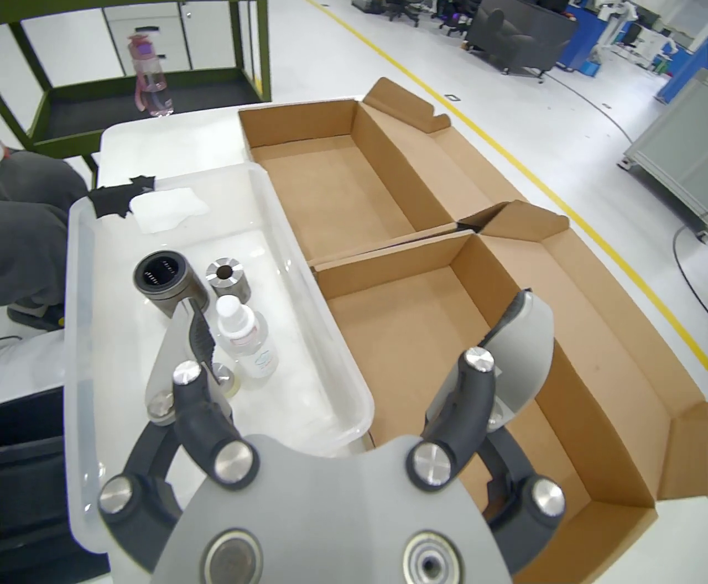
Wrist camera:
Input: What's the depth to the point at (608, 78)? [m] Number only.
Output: 3.727
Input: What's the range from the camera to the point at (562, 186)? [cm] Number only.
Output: 163.7
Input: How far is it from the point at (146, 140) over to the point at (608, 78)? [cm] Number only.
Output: 639.3
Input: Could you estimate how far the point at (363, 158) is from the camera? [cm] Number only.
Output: 49.1
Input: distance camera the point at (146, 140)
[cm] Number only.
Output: 45.8
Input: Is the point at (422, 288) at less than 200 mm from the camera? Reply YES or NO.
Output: NO
